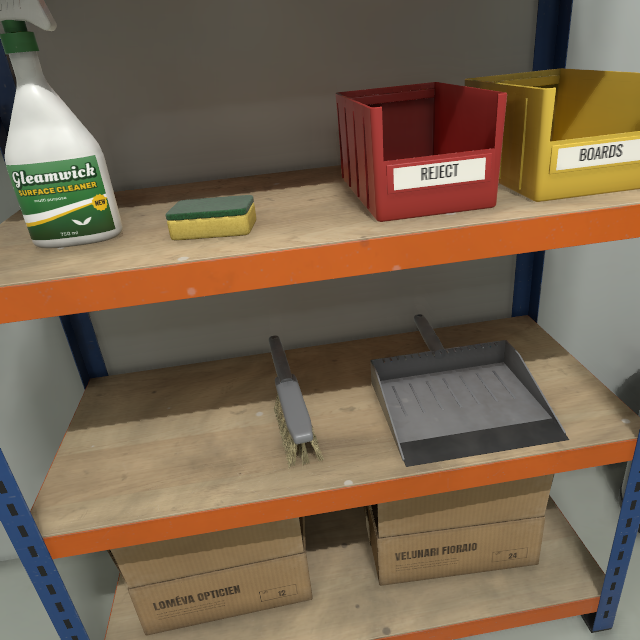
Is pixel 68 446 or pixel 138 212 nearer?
pixel 138 212

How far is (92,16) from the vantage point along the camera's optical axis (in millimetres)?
786

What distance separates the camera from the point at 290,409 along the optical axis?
2.607 feet

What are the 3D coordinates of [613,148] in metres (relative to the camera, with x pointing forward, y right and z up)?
(0.609, 0.334, 0.195)

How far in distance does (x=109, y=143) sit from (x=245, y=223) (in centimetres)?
40.1

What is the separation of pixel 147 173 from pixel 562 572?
1014 mm

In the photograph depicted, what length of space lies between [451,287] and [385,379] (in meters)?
0.26

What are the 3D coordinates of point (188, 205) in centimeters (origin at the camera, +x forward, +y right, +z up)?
(63.6, -15.6, 13.6)

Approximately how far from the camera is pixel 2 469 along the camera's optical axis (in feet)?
2.10

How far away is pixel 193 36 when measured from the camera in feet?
2.67

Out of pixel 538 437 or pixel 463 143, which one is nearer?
pixel 463 143

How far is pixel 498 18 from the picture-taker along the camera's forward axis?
860 millimetres

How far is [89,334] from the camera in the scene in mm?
1004

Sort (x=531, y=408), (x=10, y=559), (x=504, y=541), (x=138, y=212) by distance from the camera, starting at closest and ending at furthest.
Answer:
1. (x=138, y=212)
2. (x=531, y=408)
3. (x=504, y=541)
4. (x=10, y=559)

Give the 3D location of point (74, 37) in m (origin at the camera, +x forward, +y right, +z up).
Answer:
(0.794, -0.365, 0.420)

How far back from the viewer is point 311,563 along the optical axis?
1032 millimetres

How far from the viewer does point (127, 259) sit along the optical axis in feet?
1.90

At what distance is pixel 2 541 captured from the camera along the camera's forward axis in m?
1.20

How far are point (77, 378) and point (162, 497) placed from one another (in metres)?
0.42

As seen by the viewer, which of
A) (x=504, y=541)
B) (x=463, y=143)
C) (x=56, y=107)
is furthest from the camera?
(x=504, y=541)

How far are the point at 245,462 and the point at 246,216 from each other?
376mm

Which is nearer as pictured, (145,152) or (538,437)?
(538,437)

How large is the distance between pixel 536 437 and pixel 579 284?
46.4 cm
